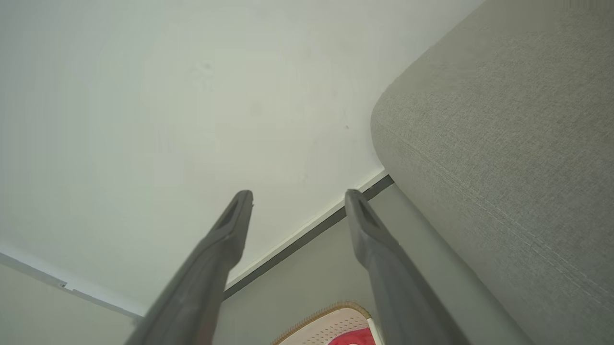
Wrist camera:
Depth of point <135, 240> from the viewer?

76.6 centimetres

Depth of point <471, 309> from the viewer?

42.1 centimetres

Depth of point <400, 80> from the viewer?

41.2 centimetres

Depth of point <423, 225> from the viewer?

58.6 centimetres

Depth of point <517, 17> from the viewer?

26.8 centimetres

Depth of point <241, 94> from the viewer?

55.3 centimetres

